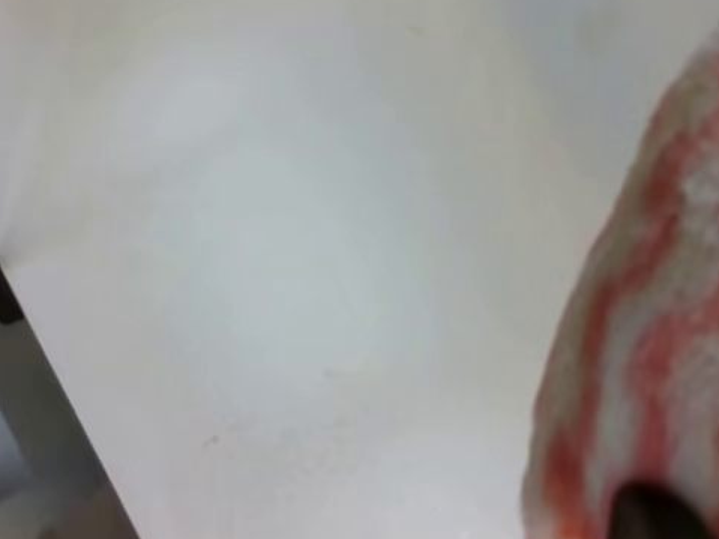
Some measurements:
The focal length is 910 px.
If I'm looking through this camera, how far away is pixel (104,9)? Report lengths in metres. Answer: about 0.302 m
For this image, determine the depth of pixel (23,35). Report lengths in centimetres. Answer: about 32.9 cm
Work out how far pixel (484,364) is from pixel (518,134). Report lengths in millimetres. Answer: about 61 mm
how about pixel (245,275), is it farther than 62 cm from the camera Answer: no
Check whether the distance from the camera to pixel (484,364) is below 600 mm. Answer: yes
